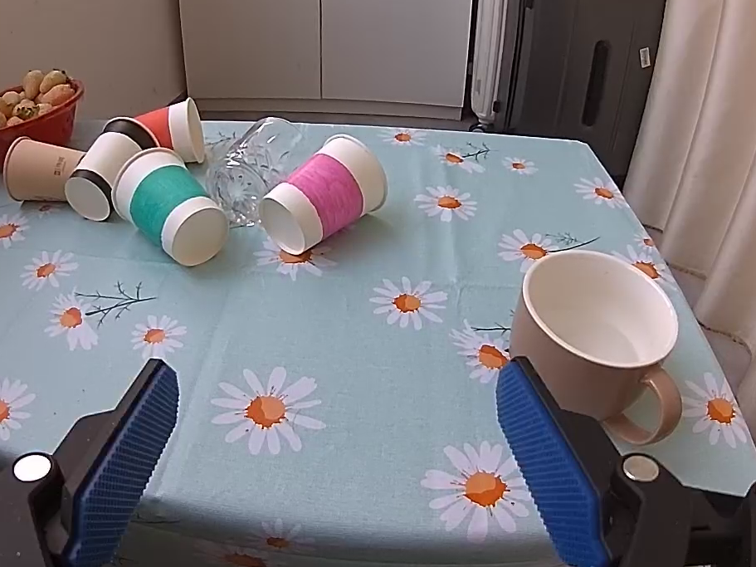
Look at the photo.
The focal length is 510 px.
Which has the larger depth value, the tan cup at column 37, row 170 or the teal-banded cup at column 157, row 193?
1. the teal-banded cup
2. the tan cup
2. the tan cup
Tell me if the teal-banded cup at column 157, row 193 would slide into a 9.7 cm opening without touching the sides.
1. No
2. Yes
2. Yes
